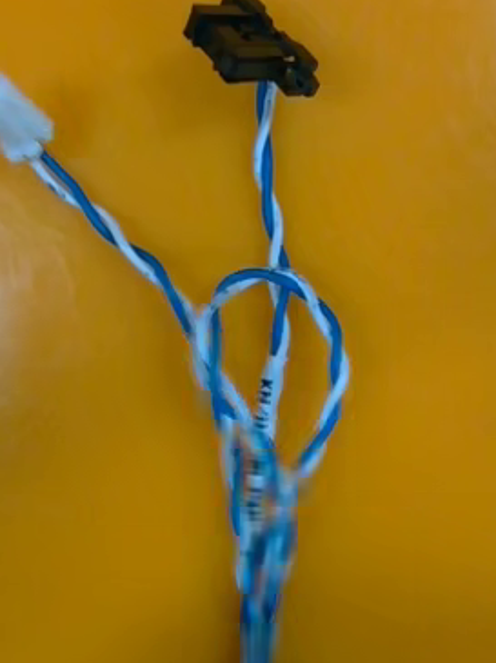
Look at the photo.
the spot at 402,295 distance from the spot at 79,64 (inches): 2
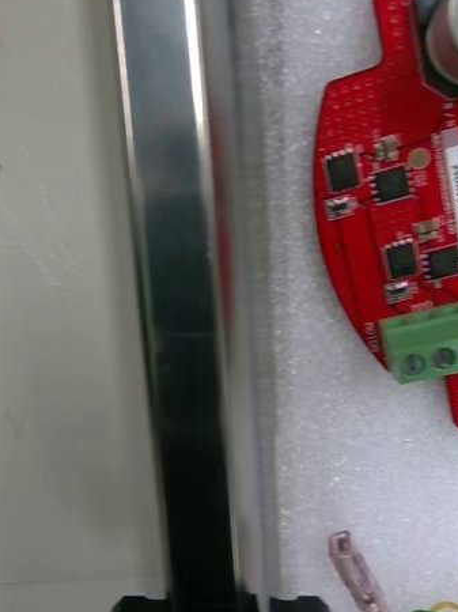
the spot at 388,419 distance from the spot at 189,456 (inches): 2
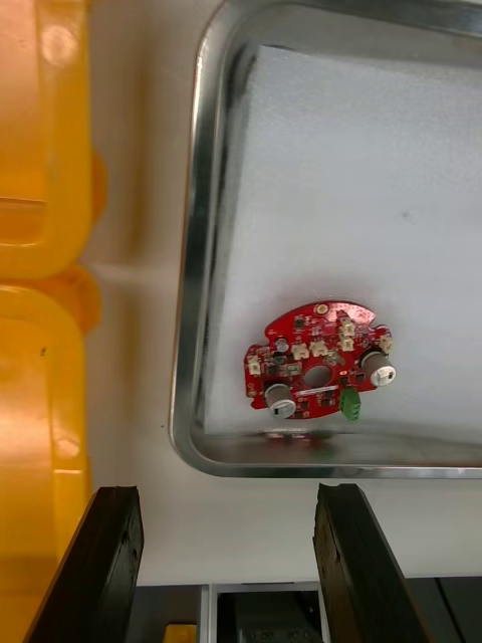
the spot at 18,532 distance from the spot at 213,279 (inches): 10
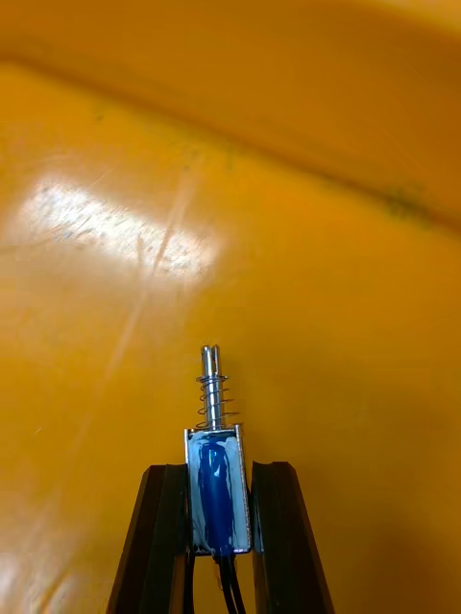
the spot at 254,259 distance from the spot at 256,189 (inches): 1
